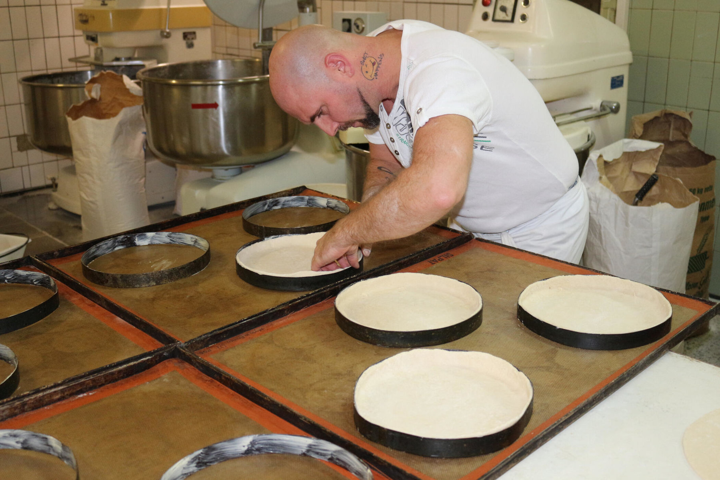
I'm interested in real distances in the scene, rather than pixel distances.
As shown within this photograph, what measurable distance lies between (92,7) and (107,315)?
261 centimetres

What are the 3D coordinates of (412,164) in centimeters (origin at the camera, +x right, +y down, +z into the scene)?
(10, -14, 122)

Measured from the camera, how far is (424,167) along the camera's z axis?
1.20 meters

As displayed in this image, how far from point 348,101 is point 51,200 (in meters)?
3.53

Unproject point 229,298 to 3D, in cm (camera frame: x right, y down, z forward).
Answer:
(-27, 12, 136)

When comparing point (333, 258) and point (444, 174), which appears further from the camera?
point (333, 258)

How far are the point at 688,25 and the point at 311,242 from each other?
2.06 metres

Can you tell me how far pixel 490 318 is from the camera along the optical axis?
1249 mm

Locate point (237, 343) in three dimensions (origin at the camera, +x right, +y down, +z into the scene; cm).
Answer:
(-22, 19, 118)

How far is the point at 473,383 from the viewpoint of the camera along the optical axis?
1.03m

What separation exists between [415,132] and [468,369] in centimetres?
47

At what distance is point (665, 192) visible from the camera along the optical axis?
2.52 metres

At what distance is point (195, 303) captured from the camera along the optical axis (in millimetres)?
1336

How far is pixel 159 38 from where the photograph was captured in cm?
360

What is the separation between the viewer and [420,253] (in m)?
1.52

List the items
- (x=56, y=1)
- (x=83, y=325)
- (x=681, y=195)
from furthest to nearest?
(x=56, y=1) > (x=681, y=195) > (x=83, y=325)

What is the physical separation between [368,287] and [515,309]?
30 centimetres

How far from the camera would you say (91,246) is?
64.0 inches

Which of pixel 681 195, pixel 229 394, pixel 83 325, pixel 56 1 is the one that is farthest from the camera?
pixel 56 1

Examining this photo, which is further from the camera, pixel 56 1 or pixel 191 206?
pixel 56 1

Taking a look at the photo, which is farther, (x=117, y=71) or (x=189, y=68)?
(x=117, y=71)

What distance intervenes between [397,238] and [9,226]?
3495 mm

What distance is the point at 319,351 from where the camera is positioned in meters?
1.15
